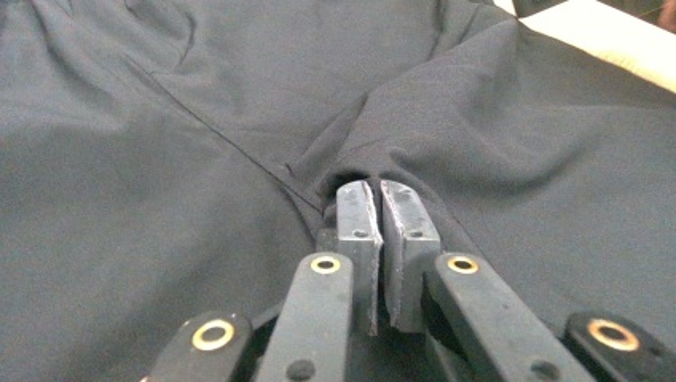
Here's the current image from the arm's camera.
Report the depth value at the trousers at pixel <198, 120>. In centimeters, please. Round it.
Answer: 18 centimeters
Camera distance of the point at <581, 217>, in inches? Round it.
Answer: 7 inches
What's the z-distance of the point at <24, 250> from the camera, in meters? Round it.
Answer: 0.14 meters
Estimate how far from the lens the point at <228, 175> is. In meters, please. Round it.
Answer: 0.17 meters
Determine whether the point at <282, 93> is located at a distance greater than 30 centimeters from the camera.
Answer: no
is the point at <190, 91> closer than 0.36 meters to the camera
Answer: yes
